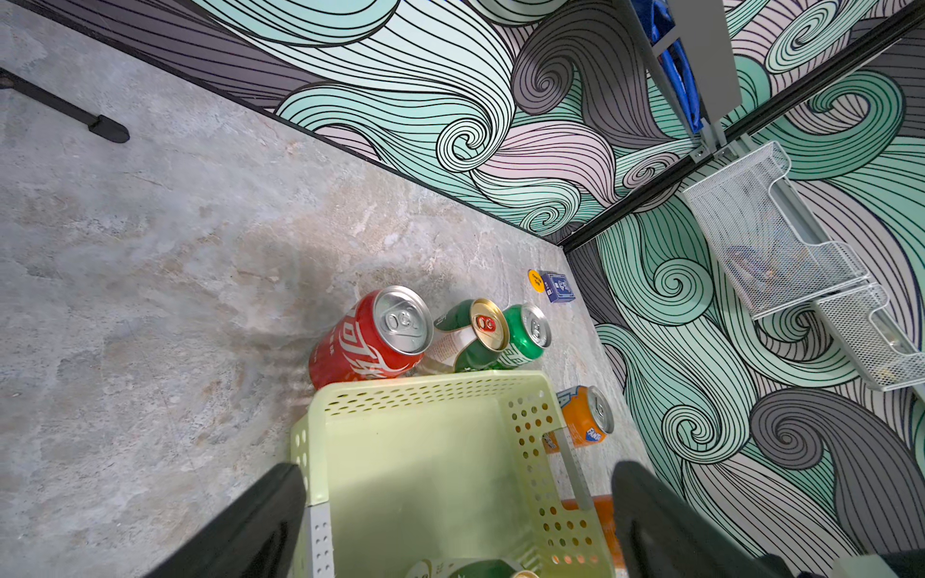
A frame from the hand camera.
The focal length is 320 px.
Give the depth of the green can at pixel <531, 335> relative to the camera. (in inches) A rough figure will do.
14 in

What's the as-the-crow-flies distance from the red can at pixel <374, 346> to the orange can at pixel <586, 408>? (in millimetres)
271 mm

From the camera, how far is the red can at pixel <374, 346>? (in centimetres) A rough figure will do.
23 cm

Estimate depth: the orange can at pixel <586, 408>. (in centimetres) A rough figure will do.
38 cm

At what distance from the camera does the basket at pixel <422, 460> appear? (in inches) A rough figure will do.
13 in

